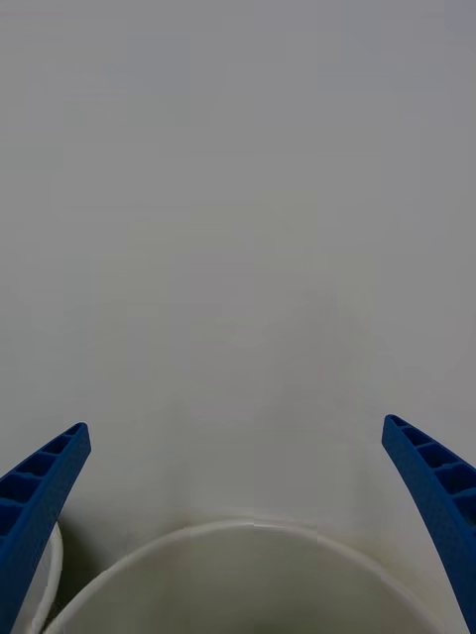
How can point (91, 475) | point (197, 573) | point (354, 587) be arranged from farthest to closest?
point (91, 475) > point (197, 573) > point (354, 587)

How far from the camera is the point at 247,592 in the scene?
248 mm

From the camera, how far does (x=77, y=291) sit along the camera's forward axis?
25.5 centimetres

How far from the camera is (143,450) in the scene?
10.16 inches

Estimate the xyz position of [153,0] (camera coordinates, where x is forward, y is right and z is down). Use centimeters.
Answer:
(23.6, -5.1, -19.5)

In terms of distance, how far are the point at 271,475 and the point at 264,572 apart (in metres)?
0.061

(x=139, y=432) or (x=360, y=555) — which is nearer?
(x=360, y=555)

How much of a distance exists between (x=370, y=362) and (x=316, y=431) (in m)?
0.054

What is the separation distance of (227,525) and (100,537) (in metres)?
0.100

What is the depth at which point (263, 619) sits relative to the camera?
250mm

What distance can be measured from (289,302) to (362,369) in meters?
0.060

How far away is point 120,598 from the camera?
220 millimetres

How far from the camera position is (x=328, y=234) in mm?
234

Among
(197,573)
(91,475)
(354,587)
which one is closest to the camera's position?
(354,587)

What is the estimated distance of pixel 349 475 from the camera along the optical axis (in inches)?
9.53

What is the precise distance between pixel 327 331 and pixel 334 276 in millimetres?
33

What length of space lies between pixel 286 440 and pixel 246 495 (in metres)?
0.046

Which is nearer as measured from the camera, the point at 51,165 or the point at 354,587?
the point at 354,587

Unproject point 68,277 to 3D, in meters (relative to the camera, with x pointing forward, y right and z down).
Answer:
(0.254, -0.110, -0.026)

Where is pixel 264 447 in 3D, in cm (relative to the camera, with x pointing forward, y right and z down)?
(24.7, 1.8, 8.2)

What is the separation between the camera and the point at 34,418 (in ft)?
0.866

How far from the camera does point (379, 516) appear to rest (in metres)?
0.244

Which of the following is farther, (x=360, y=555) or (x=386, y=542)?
(x=386, y=542)
